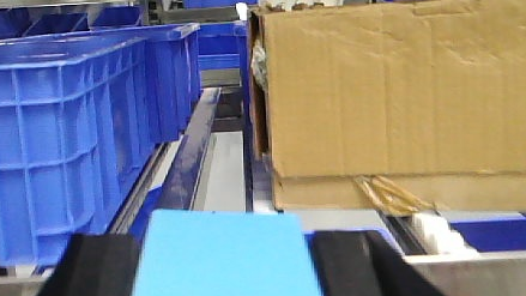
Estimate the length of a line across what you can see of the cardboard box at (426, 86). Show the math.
Actual size ~ 18.3 cm
Edge pixels: (426, 0), (427, 207)
Size in the image = sqrt((427 - 426)**2 + (207 - 0)**2) = 207 px
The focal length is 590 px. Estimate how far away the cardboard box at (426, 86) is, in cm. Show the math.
Distance from the camera = focal length * actual size / size in the image = 590 * 18.3 / 207 = 52.2 cm
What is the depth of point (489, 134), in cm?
50.8
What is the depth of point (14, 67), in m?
0.412
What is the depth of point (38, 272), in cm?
46.3
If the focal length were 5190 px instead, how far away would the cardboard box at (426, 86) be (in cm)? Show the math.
Distance from the camera = focal length * actual size / size in the image = 5190 * 18.3 / 207 = 458.8 cm
